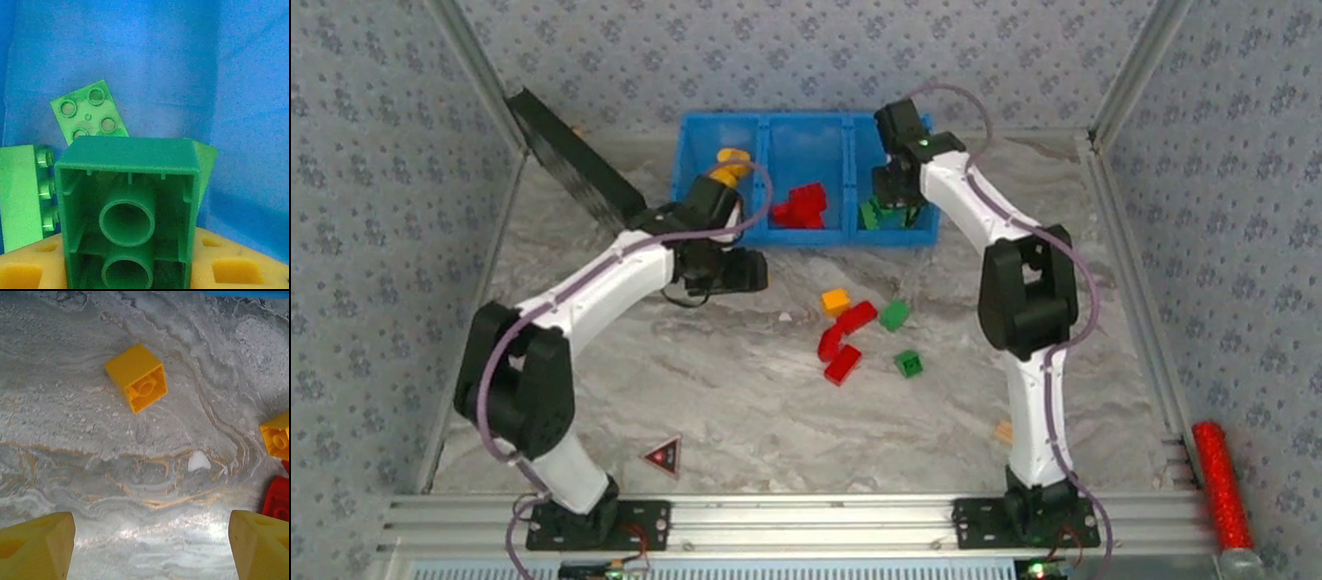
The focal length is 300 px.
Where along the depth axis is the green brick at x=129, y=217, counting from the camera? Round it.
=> 3 inches
